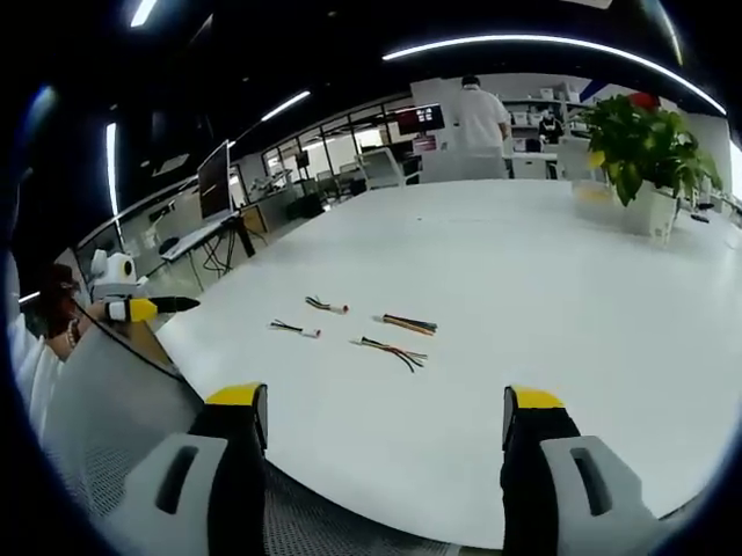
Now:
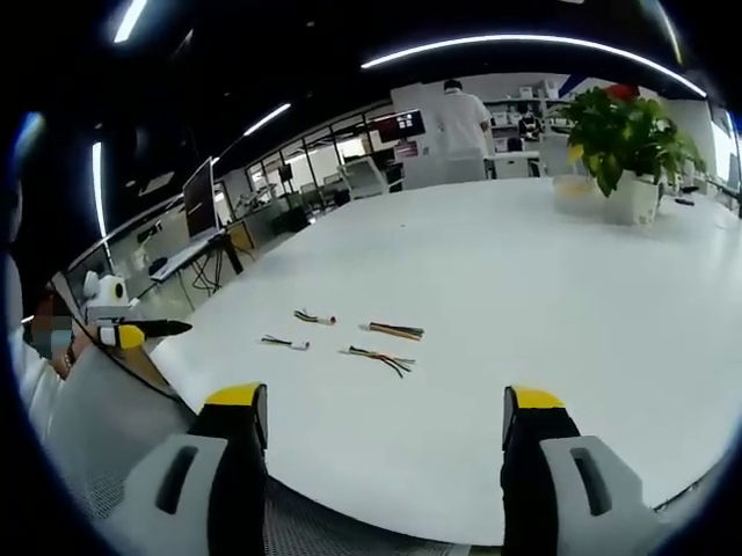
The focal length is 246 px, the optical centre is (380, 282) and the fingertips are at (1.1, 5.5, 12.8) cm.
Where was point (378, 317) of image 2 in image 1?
[392, 309]
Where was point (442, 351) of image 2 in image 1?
[454, 347]
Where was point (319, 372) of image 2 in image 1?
[328, 362]
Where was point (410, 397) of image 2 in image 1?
[420, 393]
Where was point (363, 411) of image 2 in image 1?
[372, 404]
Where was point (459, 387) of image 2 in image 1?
[470, 385]
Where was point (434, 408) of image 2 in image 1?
[443, 404]
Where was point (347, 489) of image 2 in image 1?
[347, 484]
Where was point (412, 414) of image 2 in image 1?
[421, 409]
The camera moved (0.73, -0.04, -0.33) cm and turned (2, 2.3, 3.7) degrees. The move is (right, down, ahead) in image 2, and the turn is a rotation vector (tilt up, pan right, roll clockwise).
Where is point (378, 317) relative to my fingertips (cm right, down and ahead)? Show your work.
Match in image 1: (392, 309)
Lens distortion: small
With the camera's turn undone = (392, 309) rotated by (-2, -2.3, -3.7) degrees = (384, 317)
Disparity in x = 384 − 378 = 6 px, too small to triangulate
Depth by eye ≈ 32.3 cm
Right of the camera = (x − centre x) × depth ÷ focal length = (378 − 380) × 32.3 ÷ 246 = -0.3 cm
Down from the camera = (y − centre y) × depth ÷ focal length = (317 − 282) × 32.3 ÷ 246 = 4.6 cm
From the fingertips = (right, down, depth) − fingertips = (-0.3, 4.6, 32.3) − (1.1, 5.5, 12.8) = (-1.4, -0.9, 19.5) cm
If I closed now, would that point be between the fingertips? no
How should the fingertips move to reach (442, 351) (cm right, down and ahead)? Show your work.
Match in image 1: (454, 347)
Lens distortion: small
With the camera's turn undone = (454, 347) rotated by (-2, -2.3, -3.7) degrees = (448, 351)
Disparity in x = 448 − 442 = 6 px, too small to triangulate
Depth by eye ≈ 24.1 cm
Right of the camera ≈ 6.4 cm
Down from the camera ≈ 7.2 cm
From the fingertips = (right, down, depth) − fingertips = (6.4, 7.2, 24.1) − (1.1, 5.5, 12.8) = (5.3, 1.7, 11.3) cm
If I closed now, would that point be between the fingertips? no
